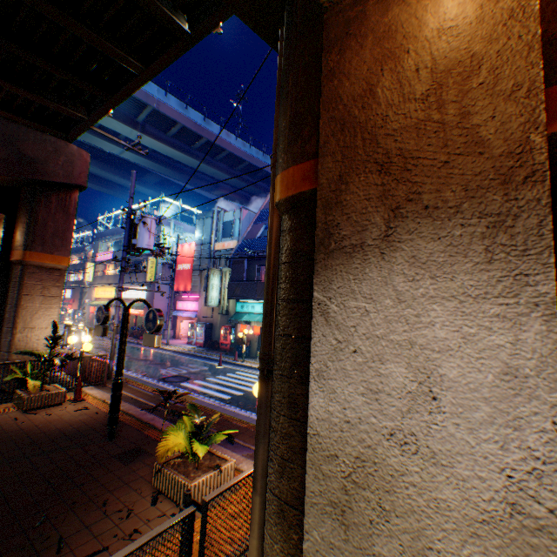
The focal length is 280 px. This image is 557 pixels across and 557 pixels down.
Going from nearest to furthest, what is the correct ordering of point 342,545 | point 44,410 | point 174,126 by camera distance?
1. point 342,545
2. point 44,410
3. point 174,126

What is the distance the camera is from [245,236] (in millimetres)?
22188

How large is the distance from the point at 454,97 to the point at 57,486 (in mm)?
7752

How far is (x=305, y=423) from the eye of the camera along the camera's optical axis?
2.71m

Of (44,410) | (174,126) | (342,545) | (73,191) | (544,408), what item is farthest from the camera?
(174,126)

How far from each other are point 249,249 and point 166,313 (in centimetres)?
1420

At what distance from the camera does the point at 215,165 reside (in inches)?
1574

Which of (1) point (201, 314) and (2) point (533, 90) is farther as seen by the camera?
(1) point (201, 314)

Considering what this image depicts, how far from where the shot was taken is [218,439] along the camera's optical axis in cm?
515

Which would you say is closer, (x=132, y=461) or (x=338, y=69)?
(x=338, y=69)

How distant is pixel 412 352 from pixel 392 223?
37.2 inches

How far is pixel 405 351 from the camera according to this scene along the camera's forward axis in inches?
76.0

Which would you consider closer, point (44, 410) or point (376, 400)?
point (376, 400)

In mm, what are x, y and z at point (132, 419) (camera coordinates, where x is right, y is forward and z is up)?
(-4145, 7918, -4021)

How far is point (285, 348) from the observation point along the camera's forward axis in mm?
2975

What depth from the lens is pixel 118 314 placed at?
513 inches

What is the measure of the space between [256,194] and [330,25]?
46655 millimetres

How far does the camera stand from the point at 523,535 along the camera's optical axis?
149cm

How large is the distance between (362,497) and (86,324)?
4341 centimetres

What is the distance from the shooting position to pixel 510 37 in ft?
5.93

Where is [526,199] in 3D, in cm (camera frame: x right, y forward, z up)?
(147, 166, 47)

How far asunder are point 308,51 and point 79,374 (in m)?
11.7

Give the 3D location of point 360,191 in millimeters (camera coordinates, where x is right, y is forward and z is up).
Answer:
(670, 2270, 706)
